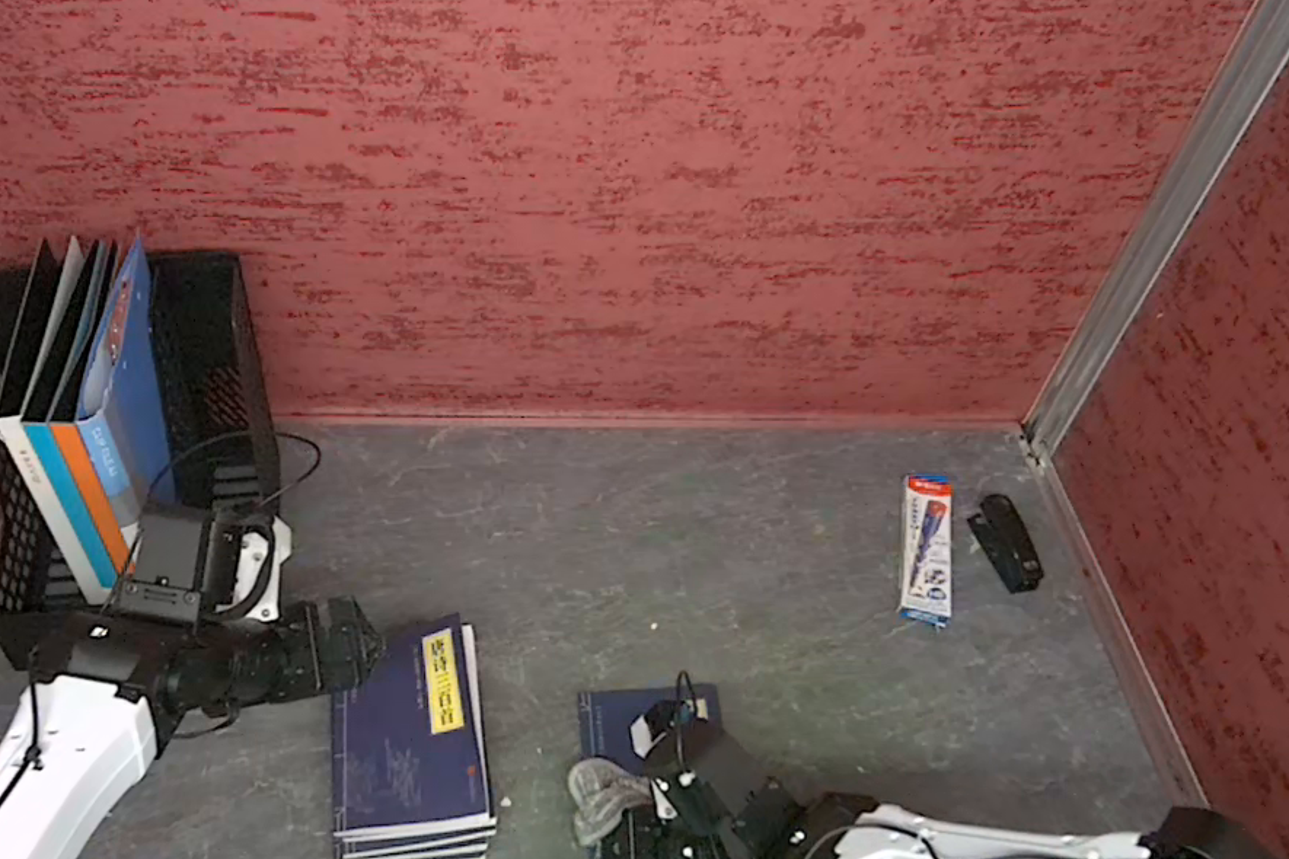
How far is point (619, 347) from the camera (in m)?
1.174
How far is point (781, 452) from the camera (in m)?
1.212
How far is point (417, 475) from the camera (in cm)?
119.4
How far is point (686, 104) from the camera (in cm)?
95.0
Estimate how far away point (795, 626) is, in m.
1.060
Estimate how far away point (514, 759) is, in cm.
97.0
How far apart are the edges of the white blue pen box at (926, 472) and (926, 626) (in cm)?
19.0
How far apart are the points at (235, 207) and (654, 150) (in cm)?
41.2
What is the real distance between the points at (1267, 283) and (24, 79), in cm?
111.1
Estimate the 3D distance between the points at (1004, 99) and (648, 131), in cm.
32.0
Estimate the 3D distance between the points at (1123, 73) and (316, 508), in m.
0.879
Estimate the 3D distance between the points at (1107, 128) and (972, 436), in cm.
36.8
